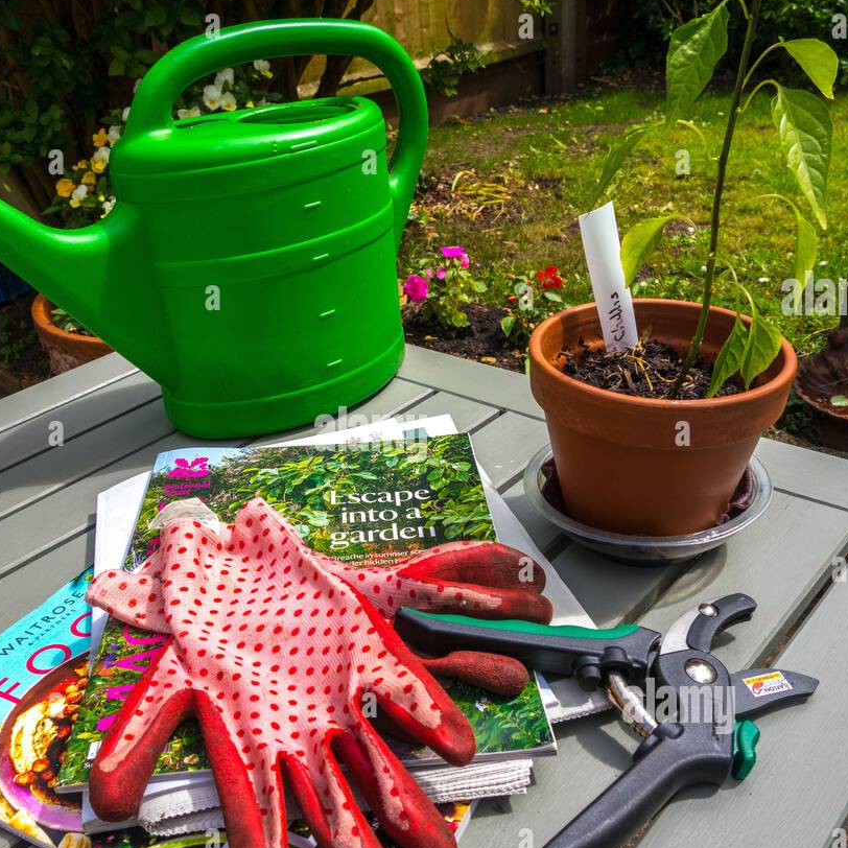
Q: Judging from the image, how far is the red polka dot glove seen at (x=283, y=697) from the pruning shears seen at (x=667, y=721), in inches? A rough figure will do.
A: 7 in
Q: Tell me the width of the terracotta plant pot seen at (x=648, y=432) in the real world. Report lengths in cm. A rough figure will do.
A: 13 cm
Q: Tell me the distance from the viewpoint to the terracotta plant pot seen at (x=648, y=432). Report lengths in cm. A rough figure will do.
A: 58 cm
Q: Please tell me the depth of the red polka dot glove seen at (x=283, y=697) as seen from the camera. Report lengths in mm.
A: 533 mm
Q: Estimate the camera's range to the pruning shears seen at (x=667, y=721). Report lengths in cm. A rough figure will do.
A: 51 cm
